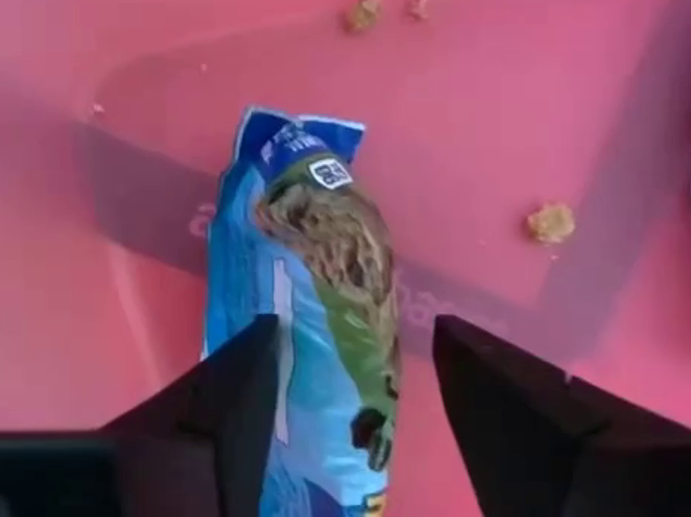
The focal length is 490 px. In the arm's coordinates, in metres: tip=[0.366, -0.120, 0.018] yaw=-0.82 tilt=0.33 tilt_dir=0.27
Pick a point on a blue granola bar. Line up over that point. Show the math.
Blue granola bar: at (307, 299)
Where the gripper would land: (358, 333)
Error right in the image ≈ -0.012 m
Error up in the image ≈ 0.009 m
Image right, in the arm's axes = (cos(yaw), sin(yaw)) = (cos(-0.82), sin(-0.82)) = (0.682, -0.731)
Image up, in the arm's axes = (-sin(yaw), cos(yaw)) = (0.731, 0.682)
Move = error right × image right + error up × image up = -0.012 × (0.682, -0.731) + 0.009 × (0.731, 0.682) = (-0.002, 0.015) m
New position = tip + move = (0.366, -0.120) + (-0.002, 0.015) = (0.364, -0.105) m
Length of the move = √((-0.002)² + 0.015²) = 0.015 m
Lined up to begin with (within 0.02 m)? 0.015 < 0.02, so yes
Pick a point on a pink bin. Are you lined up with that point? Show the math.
Pink bin: at (12, 159)
Where the gripper would land: (358, 333)
Error right in the image ≈ -0.079 m
Error up in the image ≈ 0.040 m
Image right, in the arm's axes = (cos(yaw), sin(yaw)) = (cos(-0.82), sin(-0.82)) = (0.682, -0.731)
Image up, in the arm's axes = (-sin(yaw), cos(yaw)) = (0.731, 0.682)
Move = error right × image right + error up × image up = -0.079 × (0.682, -0.731) + 0.040 × (0.731, 0.682) = (-0.025, 0.085) m
New position = tip + move = (0.366, -0.120) + (-0.025, 0.085) = (0.341, -0.035) m
Length of the move = √((-0.025)² + 0.085²) = 0.089 m
Lined up (within 0.02 m)? 0.089 ≥ 0.02, so no
